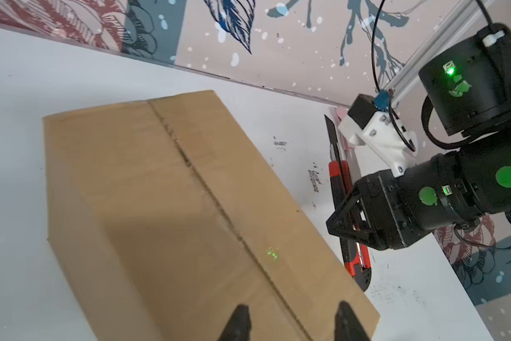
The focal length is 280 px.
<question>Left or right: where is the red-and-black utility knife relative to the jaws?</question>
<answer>I'm going with right.</answer>
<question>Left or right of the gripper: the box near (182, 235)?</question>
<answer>That's left.</answer>
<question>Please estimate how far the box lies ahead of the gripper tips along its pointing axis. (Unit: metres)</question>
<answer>That'd be 0.073 m.</answer>
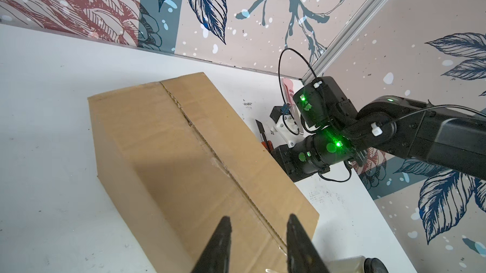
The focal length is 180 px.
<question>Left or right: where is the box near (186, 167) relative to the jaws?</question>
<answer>I'm going with left.</answer>
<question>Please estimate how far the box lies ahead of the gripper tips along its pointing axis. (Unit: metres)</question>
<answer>That'd be 0.072 m.</answer>
